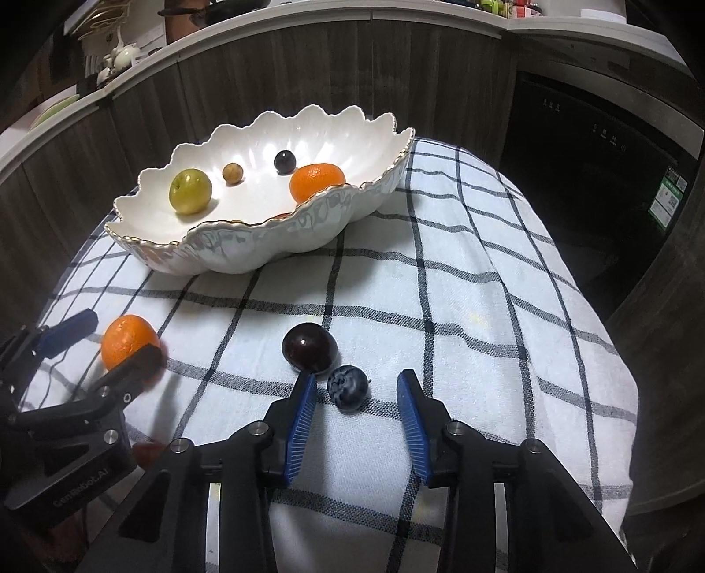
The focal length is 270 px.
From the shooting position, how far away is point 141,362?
11.1 cm

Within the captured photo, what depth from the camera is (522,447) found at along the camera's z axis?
6.1cm

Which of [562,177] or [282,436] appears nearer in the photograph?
[282,436]

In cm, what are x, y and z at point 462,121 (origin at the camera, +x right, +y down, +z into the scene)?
(31.6, -54.2, 63.0)

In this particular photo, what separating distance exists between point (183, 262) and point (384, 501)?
0.545 ft

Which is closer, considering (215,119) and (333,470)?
(333,470)

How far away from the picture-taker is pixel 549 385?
0.12 m

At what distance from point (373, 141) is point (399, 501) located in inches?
11.43

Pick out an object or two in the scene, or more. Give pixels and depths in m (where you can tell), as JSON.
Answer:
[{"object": "white scalloped bowl", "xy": [264, 246], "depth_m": 0.140}, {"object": "blueberry", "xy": [347, 388], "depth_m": 0.118}, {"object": "dark plum", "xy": [310, 345], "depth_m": 0.128}, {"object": "checked cloth", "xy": [485, 308], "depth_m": 0.153}, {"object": "black appliance", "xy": [595, 154]}, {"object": "small red fruit", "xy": [145, 452], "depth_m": 0.091}]

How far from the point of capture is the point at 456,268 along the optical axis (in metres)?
0.18

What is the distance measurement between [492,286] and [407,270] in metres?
0.06

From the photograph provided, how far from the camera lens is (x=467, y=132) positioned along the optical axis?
0.66 m

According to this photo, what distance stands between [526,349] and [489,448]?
7.9 cm

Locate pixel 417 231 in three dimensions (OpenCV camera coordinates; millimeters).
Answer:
(49, -58, 208)

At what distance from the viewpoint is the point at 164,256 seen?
12.9 centimetres

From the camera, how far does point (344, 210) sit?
0.14 m

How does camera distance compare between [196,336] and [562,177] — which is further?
[562,177]

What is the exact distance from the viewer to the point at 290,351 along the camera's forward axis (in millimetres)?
131
